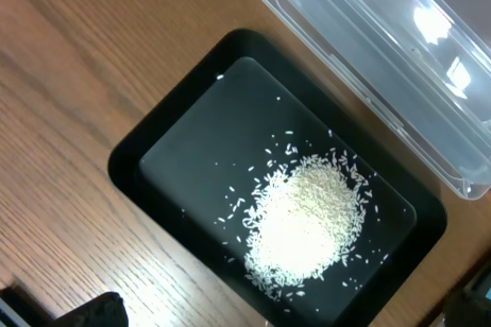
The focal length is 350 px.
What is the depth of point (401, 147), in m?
0.362
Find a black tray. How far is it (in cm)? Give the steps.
Pixel: (244, 100)
Edges: (170, 93), (393, 294)
Size in the image = sqrt((393 - 170)**2 + (294 - 93)**2) = 300 px
Real size ~ 28.7 cm
Depth = focal length * real size / size in the image = 350 * 28.7 / 300 = 33.5 cm
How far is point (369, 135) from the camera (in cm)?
35.0
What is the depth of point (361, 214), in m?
0.354
